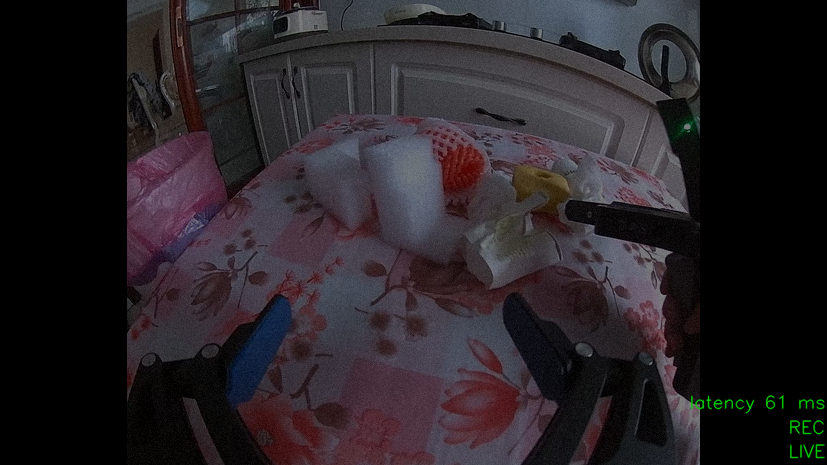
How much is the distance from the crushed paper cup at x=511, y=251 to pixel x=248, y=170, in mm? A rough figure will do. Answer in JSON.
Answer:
{"answer_mm": 1583}
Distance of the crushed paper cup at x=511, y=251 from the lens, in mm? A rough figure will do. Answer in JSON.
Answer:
{"answer_mm": 173}
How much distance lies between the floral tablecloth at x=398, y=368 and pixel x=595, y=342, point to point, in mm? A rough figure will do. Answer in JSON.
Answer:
{"answer_mm": 150}
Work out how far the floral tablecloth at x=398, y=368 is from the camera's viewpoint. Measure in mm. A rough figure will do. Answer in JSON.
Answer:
{"answer_mm": 144}
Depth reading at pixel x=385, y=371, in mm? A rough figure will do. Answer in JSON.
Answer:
{"answer_mm": 141}
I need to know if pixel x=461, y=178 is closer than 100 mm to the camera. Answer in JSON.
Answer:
{"answer": false}
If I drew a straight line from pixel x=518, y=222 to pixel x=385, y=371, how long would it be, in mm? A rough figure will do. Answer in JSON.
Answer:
{"answer_mm": 141}
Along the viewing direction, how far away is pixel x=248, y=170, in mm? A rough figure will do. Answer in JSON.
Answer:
{"answer_mm": 1288}
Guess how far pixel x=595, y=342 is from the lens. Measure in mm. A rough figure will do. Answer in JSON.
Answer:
{"answer_mm": 149}
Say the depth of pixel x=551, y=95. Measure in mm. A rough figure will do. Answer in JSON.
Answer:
{"answer_mm": 467}
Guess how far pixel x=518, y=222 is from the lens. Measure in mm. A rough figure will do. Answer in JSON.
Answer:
{"answer_mm": 185}
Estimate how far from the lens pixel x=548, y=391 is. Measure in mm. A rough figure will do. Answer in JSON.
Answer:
{"answer_mm": 67}
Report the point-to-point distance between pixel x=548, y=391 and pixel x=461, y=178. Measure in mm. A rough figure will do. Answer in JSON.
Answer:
{"answer_mm": 208}
